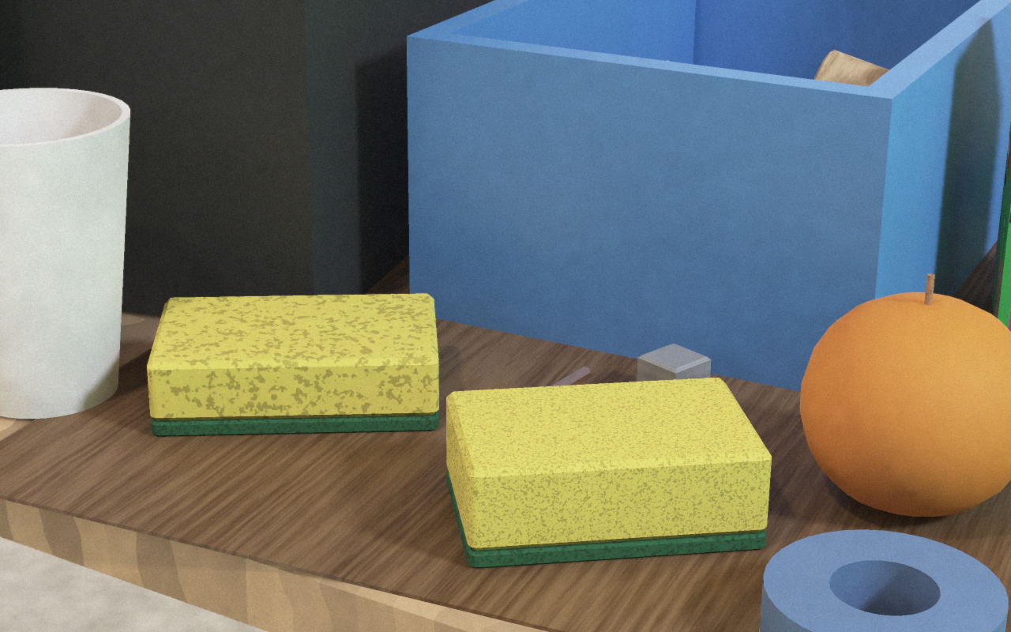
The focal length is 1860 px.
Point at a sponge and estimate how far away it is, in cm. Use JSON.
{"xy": [604, 472], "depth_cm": 58.2}
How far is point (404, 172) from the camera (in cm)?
84.1
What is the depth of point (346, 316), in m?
0.710
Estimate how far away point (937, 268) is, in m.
0.779
